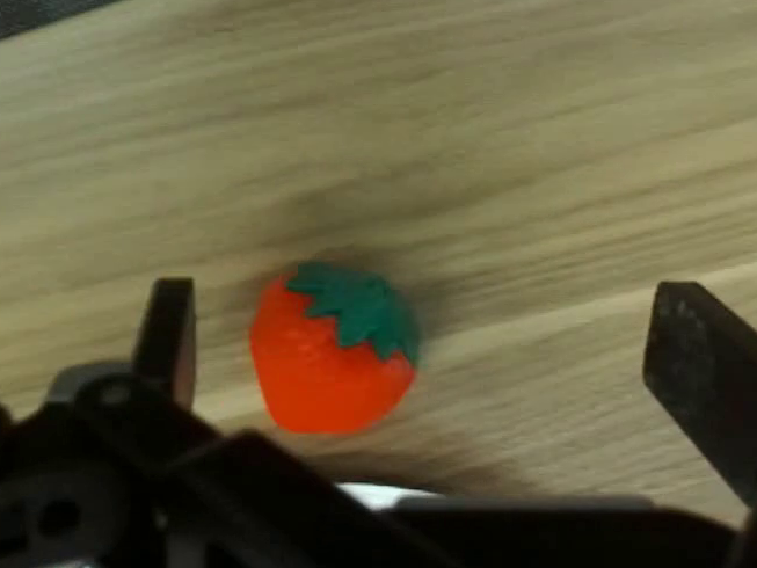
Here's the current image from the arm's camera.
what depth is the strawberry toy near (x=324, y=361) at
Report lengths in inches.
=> 8.4
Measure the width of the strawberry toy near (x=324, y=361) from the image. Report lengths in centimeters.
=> 4.5
